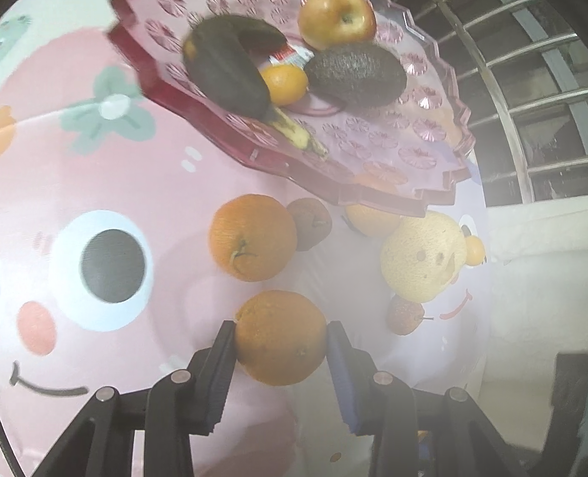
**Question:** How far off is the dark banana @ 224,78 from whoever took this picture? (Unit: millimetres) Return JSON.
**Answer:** {"result_mm": 95}

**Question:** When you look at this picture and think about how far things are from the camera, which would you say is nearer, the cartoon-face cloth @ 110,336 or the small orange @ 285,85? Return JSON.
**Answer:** {"result": "cartoon-face cloth"}

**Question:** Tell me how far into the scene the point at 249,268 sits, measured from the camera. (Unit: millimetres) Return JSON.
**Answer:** {"result_mm": 119}

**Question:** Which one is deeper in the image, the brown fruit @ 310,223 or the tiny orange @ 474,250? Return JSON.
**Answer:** {"result": "tiny orange"}

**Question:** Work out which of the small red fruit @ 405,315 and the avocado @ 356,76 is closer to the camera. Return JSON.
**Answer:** {"result": "avocado"}

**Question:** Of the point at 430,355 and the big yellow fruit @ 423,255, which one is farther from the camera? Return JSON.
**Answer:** {"result": "point at 430,355"}

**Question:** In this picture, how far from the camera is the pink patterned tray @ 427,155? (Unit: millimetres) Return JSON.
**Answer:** {"result_mm": 166}

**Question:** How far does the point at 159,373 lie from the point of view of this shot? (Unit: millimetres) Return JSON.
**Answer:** {"result_mm": 121}

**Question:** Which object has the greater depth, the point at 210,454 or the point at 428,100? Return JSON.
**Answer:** {"result": "point at 428,100"}

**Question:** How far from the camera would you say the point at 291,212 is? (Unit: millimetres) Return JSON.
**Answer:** {"result_mm": 147}

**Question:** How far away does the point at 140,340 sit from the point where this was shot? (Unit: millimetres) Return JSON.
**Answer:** {"result_mm": 119}

